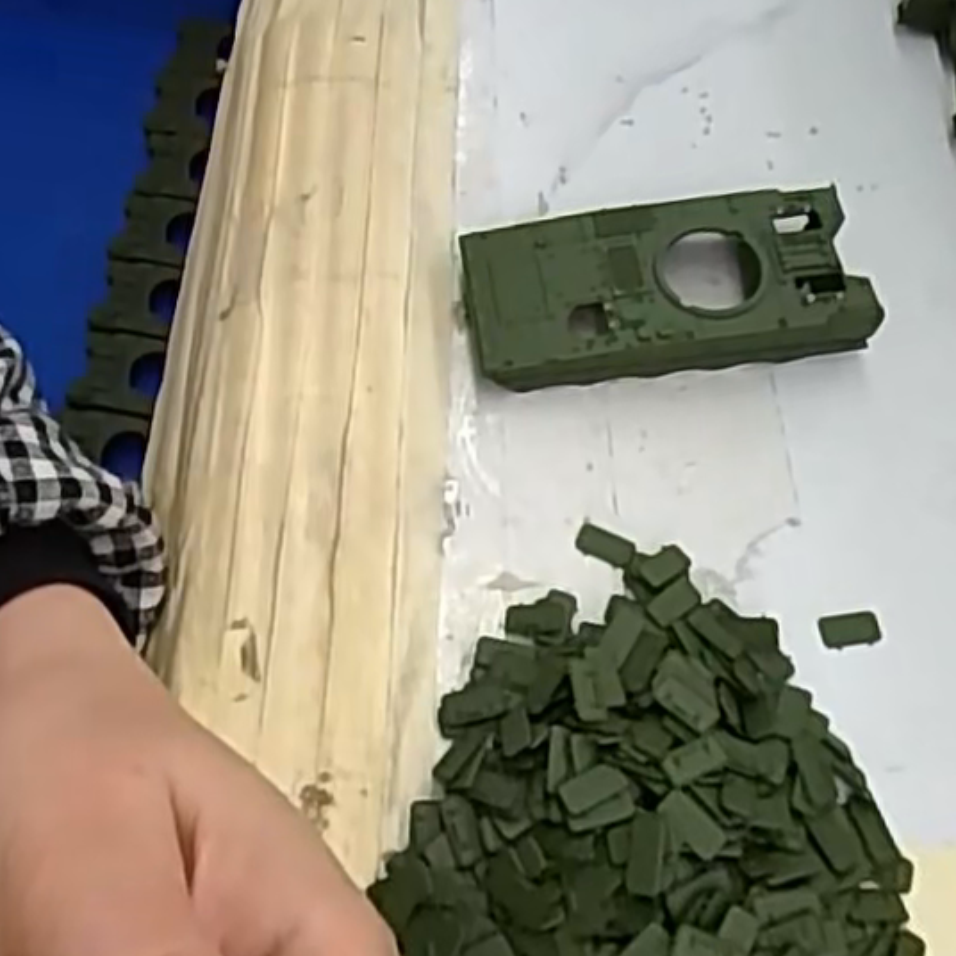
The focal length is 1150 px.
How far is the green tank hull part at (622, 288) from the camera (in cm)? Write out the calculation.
Edges: (466, 328), (868, 280)
Real size ~ 11.0 cm
Apparent size = sqrt((868 - 466)**2 + (328 - 280)**2) = 405 px
Depth = focal length * real size / apparent size = 1150 * 11.0 / 405 = 31.2 cm
